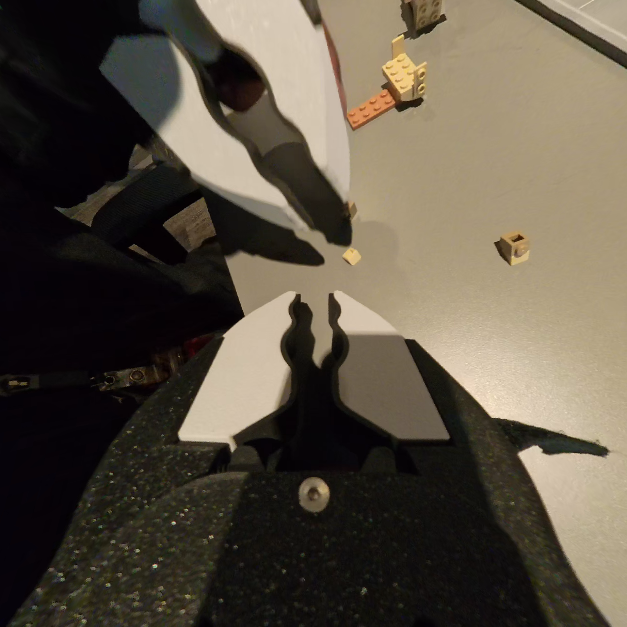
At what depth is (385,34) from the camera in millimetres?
205

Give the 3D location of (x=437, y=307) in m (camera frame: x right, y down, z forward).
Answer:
(0.065, -0.003, 0.137)

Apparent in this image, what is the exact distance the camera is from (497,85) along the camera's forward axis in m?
0.160

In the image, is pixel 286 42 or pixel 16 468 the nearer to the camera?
pixel 286 42

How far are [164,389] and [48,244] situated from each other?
17.5 centimetres

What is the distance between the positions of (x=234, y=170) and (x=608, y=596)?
0.207 metres

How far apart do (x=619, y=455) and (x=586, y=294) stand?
65 millimetres

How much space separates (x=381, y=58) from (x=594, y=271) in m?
0.207

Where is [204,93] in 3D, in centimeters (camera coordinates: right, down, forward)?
(-4.0, -8.1, 9.7)

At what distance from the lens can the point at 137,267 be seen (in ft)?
0.690

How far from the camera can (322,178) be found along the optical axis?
0.112 meters

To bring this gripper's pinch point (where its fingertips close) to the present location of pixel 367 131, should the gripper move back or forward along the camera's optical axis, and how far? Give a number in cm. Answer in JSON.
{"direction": "forward", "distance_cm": 4.2}

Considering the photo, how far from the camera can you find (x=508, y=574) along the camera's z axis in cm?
4.1

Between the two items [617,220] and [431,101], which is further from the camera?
[431,101]

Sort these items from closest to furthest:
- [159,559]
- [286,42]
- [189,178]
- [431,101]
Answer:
[159,559]
[286,42]
[431,101]
[189,178]

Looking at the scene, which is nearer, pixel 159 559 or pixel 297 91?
pixel 159 559

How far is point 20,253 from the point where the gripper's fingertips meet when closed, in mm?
179

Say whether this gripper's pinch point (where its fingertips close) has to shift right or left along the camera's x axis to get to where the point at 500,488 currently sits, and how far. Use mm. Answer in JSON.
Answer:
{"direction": "right", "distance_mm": 39}

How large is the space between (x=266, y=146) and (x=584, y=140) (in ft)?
0.664

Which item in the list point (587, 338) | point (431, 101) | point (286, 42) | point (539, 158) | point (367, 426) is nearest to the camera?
point (367, 426)

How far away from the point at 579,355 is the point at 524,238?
5.6 centimetres

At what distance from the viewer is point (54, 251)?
17.1cm

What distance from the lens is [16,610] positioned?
0.109 m

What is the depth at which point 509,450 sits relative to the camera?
62mm

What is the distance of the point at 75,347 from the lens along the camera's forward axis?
162 mm

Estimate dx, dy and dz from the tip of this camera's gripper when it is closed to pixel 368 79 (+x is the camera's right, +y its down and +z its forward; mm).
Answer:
(42, -167, 54)

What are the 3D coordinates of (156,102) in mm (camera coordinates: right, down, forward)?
(-58, -78, 97)
